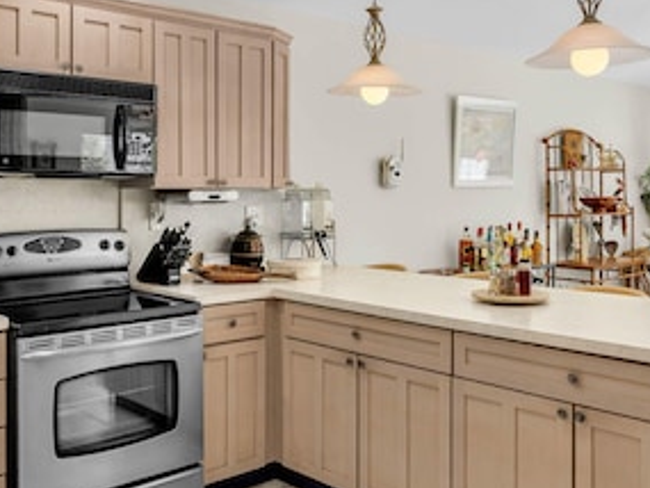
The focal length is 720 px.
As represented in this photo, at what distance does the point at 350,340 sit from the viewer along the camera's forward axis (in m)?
3.05

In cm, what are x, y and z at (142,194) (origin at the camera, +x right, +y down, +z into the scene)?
(-94, -26, 363)

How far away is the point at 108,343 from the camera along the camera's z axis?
2.74 metres

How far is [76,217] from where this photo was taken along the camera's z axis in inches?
134

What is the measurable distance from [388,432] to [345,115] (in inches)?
88.5

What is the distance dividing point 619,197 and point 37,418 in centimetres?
586

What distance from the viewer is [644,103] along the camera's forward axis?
306 inches

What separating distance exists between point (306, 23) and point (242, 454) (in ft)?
8.25

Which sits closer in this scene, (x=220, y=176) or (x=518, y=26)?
(x=220, y=176)

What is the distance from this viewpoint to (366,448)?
3.04 meters

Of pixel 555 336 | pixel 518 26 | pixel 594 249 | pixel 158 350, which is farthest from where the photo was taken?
pixel 594 249

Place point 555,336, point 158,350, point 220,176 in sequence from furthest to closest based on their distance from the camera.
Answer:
point 220,176
point 158,350
point 555,336

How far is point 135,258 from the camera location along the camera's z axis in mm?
3627

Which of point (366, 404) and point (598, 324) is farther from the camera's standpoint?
point (366, 404)

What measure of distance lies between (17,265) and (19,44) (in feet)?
3.17

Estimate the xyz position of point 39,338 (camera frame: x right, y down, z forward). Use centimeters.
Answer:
(-102, 33, 257)

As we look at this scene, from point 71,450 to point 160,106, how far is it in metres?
1.58

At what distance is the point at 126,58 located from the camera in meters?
3.23

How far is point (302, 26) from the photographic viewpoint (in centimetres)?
429

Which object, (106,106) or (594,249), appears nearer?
(106,106)

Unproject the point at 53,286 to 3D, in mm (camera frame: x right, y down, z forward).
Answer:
(-1241, 188, 3250)

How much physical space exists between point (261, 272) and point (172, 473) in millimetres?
1107

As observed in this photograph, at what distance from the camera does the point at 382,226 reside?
4.83 metres
